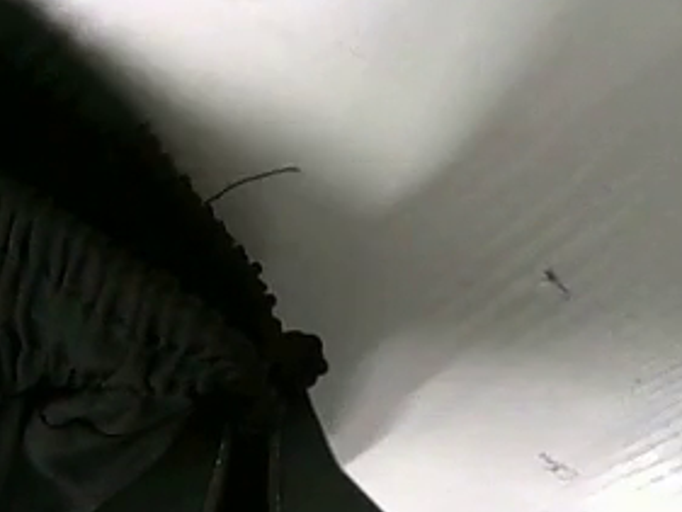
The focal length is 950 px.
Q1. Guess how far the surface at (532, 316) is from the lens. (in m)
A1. Its depth is about 0.148 m.

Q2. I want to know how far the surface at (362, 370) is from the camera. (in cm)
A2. Around 16.7 cm.

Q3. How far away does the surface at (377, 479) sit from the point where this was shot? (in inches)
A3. Somewhere near 7.6 in.

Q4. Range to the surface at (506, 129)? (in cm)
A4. I'd estimate 12.3 cm.

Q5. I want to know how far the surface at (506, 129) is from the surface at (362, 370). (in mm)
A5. Estimated: 59 mm.

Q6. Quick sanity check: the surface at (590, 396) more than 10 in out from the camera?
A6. no

